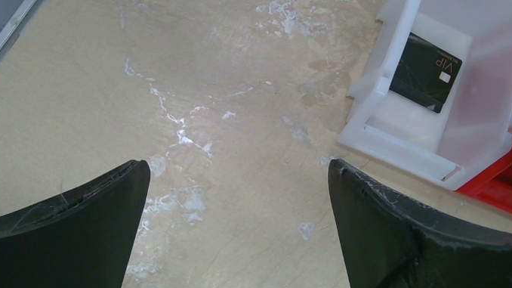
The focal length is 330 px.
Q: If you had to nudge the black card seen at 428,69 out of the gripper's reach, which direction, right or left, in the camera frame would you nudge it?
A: right
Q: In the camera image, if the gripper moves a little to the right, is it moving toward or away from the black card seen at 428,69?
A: toward
